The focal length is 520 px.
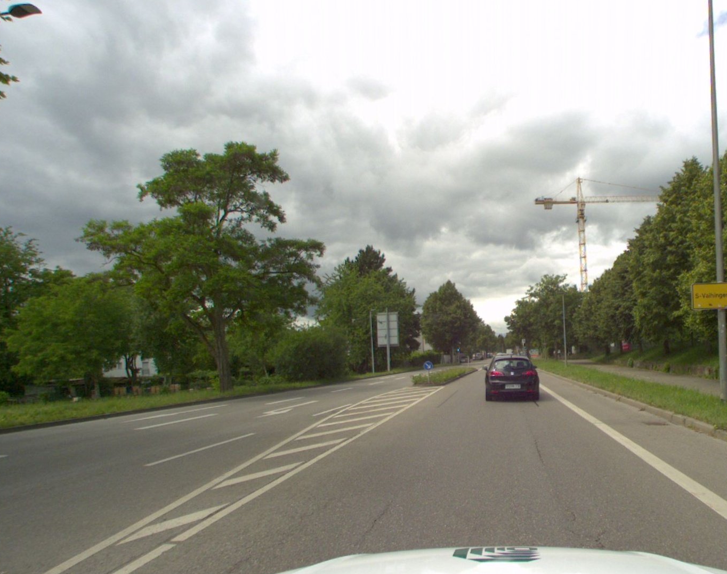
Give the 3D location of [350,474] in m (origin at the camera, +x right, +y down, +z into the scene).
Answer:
(-0.13, 2.32, 6.46)

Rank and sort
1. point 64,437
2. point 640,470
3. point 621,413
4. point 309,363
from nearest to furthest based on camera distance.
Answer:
point 640,470 < point 621,413 < point 64,437 < point 309,363

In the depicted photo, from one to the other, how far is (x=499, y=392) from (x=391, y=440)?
6841mm

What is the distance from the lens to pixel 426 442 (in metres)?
8.48

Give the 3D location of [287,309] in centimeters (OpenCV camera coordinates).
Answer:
(-362, 126, 2856)

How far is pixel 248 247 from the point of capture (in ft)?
88.4

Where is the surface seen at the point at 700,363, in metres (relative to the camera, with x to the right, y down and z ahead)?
(19.77, 4.26, 26.58)

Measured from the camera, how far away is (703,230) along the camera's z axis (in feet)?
73.1

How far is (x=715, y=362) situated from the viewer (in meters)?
25.5

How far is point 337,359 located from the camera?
120 feet

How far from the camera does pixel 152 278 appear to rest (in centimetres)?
2661

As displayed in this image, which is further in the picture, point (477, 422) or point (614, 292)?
point (614, 292)

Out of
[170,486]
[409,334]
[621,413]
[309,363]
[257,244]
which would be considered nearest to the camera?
[170,486]

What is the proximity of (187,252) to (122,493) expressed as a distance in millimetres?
16992

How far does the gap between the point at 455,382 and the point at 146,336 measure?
43429 millimetres

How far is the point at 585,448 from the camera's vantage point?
714 centimetres

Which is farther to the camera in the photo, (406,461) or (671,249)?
(671,249)

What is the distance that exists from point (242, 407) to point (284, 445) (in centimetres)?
957

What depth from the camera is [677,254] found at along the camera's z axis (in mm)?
28553

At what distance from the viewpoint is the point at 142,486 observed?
6706 mm

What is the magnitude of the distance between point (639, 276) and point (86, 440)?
31295 mm

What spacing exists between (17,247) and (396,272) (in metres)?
49.5

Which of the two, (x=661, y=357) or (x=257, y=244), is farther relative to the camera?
(x=661, y=357)
